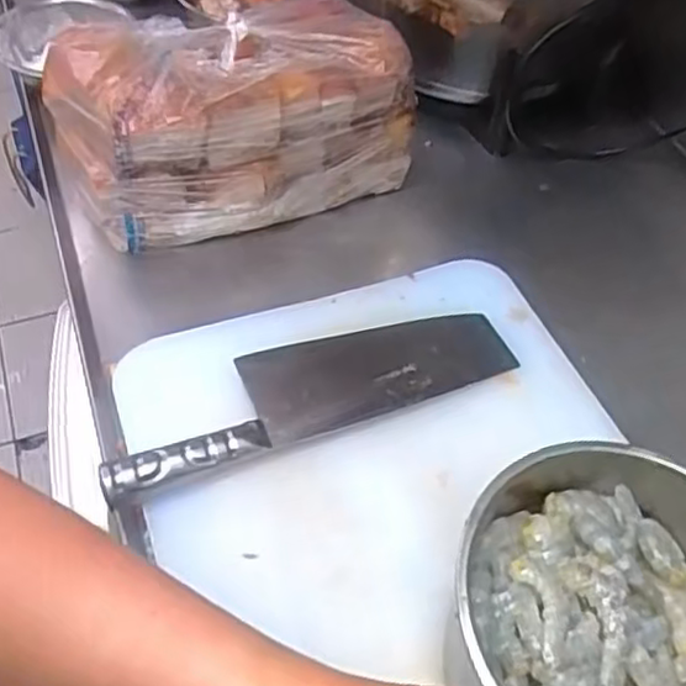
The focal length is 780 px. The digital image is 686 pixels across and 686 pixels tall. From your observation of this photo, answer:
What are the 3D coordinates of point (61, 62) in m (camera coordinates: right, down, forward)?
(-0.238, -0.237, 0.639)

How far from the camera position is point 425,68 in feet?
2.717

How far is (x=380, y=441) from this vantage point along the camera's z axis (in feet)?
1.885

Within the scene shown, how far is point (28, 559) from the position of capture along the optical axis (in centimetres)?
32.2

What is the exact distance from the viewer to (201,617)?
31.5cm

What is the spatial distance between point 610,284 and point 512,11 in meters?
0.289

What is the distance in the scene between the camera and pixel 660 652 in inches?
16.93

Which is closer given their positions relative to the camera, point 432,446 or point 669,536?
point 669,536

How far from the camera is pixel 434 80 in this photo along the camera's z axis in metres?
0.835

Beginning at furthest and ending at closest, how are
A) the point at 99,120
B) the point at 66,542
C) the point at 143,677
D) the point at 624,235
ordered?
the point at 624,235 → the point at 99,120 → the point at 66,542 → the point at 143,677

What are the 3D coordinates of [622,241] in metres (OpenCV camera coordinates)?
(0.291, -0.107, 0.801)

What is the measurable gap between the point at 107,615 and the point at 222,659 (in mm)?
49

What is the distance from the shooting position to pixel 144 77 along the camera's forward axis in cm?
61.1

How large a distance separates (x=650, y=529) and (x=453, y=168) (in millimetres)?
475

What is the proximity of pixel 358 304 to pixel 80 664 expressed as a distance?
1.290ft

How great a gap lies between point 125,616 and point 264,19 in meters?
0.531

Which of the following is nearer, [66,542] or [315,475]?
[66,542]

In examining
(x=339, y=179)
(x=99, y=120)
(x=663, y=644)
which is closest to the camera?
(x=663, y=644)

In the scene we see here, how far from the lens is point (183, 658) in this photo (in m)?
0.300

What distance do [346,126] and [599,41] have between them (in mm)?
329

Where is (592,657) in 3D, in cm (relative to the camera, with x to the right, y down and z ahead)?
(12.5, 15.6, 40.6)

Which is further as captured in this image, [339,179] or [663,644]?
[339,179]

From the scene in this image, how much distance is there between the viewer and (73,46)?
0.640m
